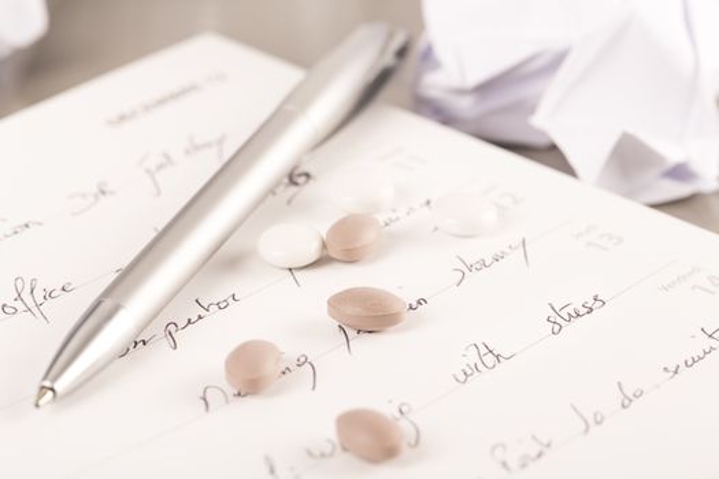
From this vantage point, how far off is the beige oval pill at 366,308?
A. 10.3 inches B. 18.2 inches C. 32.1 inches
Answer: A
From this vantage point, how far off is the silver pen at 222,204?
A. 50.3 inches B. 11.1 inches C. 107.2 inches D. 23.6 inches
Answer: B
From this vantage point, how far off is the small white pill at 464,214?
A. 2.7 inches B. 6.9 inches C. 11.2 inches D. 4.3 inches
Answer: C
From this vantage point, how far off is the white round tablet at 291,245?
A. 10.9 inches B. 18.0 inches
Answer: A
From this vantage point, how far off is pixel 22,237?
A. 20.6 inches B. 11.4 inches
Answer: B
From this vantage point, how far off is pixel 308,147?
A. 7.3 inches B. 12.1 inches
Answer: B
